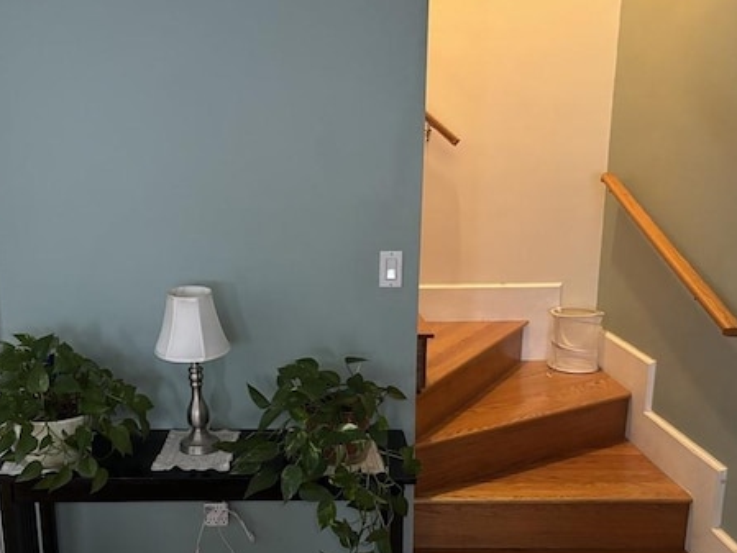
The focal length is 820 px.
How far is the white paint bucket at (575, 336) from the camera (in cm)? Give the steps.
Opposite edges: (574, 307), (574, 373)
Real span ≈ 28.6 cm
Span in the image = 373 − 307 = 66 px
Depth = focal length × real span / span in the image = 820 × 28.6 / 66 = 355.3 cm
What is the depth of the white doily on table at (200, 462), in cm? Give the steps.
Opposite edges: (155, 457), (232, 458)
Real span ≈ 21.4 cm
Span in the image = √((232 − 155)² + (458 − 457)²) = 77 px
Depth = focal length × real span / span in the image = 820 × 21.4 / 77 = 227.9 cm
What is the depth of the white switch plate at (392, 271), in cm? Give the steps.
Opposite edges: (390, 250), (390, 287)
Real span ≈ 11.0 cm
Span in the image = 287 − 250 = 37 px
Depth = focal length × real span / span in the image = 820 × 11.0 / 37 = 243.8 cm
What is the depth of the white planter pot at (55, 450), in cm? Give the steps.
Opposite edges: (26, 459), (83, 415)
Real span ≈ 19.2 cm
Span in the image = √((83 − 26)² + (459 − 415)²) = 72 px
Depth = focal length × real span / span in the image = 820 × 19.2 / 72 = 218.7 cm
